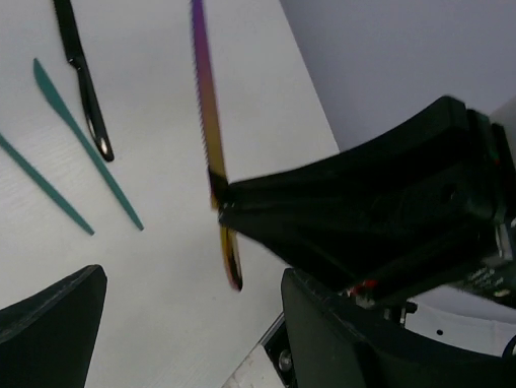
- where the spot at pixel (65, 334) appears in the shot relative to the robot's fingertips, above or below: below
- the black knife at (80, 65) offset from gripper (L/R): 0.12m to the left
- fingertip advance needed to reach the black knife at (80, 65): 0.28m
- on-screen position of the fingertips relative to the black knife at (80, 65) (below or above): below
